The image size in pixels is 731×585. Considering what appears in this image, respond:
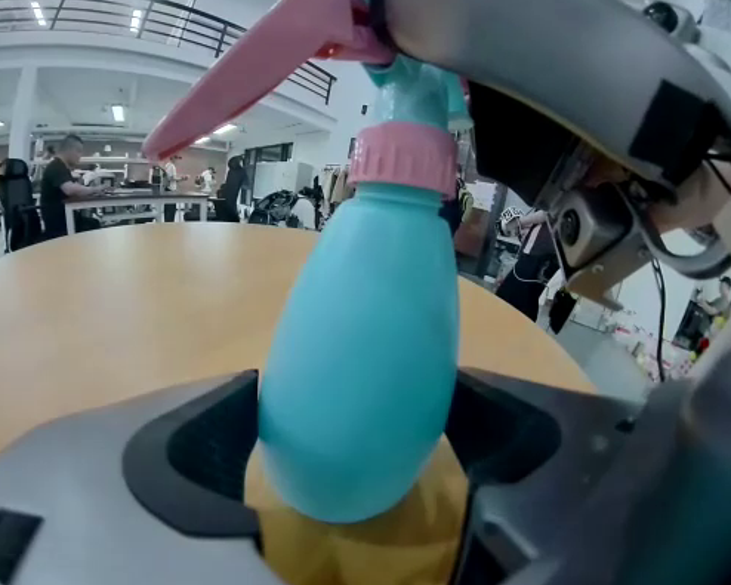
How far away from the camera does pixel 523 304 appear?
1.28 m

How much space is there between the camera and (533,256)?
3.925ft

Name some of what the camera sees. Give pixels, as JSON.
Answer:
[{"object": "teal spray bottle", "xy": [364, 344]}]

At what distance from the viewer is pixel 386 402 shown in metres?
0.06

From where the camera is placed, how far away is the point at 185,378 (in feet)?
0.40

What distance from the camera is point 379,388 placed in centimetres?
5.8
